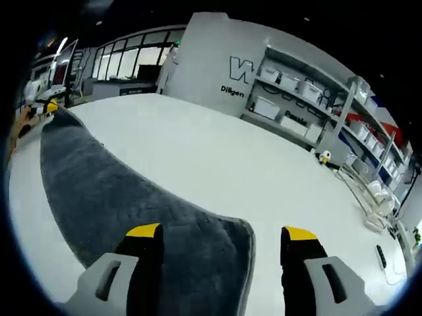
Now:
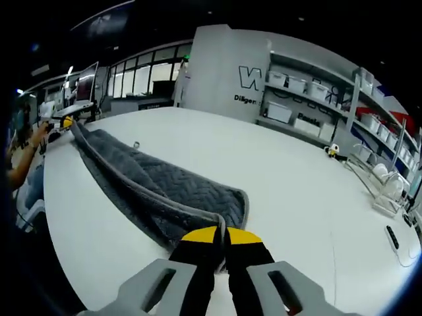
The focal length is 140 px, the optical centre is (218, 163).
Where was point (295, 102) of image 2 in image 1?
[284, 99]
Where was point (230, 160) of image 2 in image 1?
[221, 171]
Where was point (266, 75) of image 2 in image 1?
[258, 69]
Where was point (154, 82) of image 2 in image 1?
[140, 66]
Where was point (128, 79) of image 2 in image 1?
[114, 62]
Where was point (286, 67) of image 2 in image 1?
[279, 63]
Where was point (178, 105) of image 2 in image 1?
[161, 92]
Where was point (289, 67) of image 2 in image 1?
[283, 63]
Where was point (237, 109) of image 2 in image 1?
[222, 100]
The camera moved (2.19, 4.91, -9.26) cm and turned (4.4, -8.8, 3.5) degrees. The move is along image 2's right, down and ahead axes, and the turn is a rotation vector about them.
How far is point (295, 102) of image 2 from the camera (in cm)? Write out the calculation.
In image 1: (284, 99)
Lens distortion: too large to triangulate
Depth by eye ≈ 210.7 cm
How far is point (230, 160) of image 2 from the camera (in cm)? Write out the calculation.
In image 1: (221, 171)
Lens distortion: small
Without the rotation = (221, 171) rotated by (-4.4, 8.8, -3.5) degrees = (244, 181)
Shift in y = 181 - 160 = 21 px
Pixels from centre = 181 - 163 = 18 px
Depth = (focal length · move down - pixels from centre · move ahead) / shift = (140 · 4.91 - 18 · (-9.26)) / 21 = (687.4 - (-166.68)) / 21 = 854.08 / 21 = 40.7 cm
